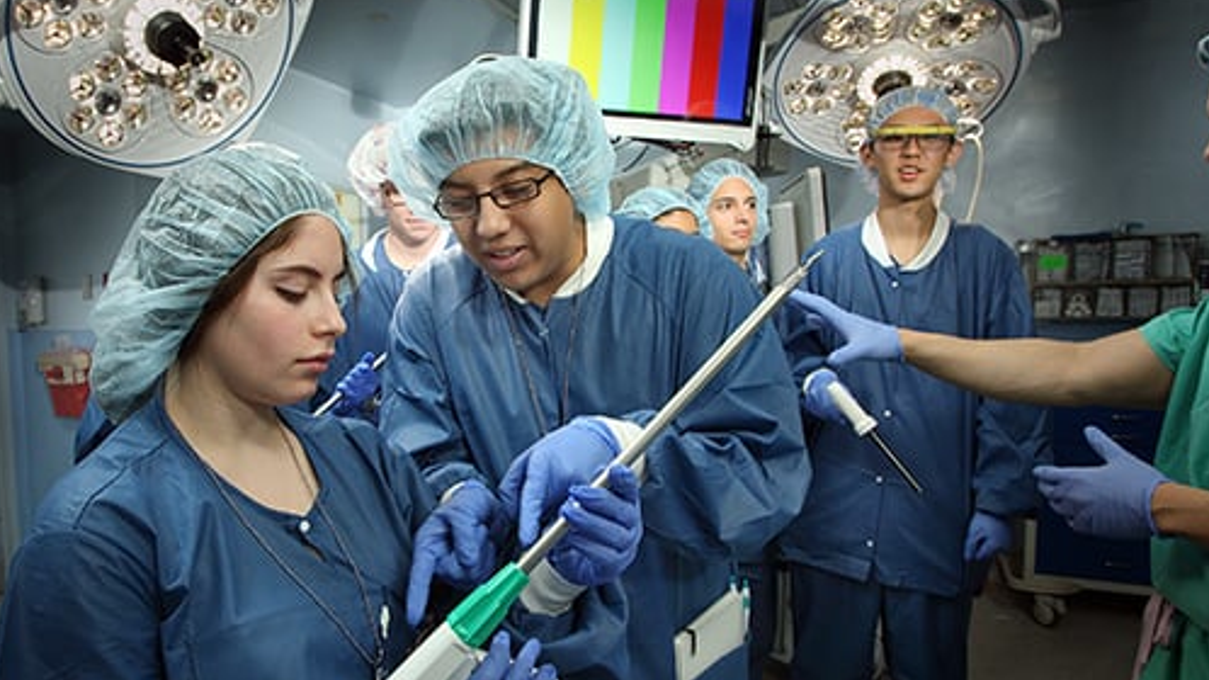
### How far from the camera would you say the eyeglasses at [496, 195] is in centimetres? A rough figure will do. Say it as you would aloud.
One hundred four centimetres

